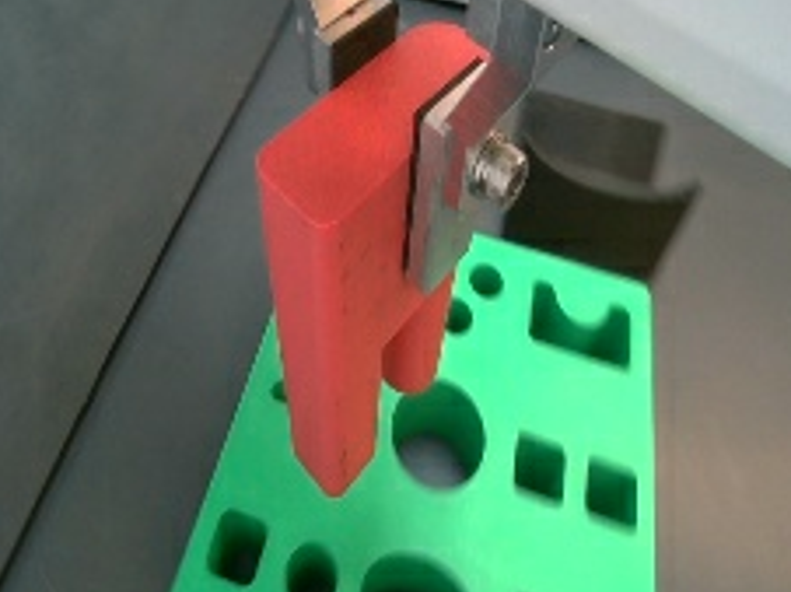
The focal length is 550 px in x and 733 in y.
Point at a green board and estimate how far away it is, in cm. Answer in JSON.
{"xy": [533, 572], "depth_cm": 27.4}
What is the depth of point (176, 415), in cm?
36.4
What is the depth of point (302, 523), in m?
0.283
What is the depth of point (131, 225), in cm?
40.5
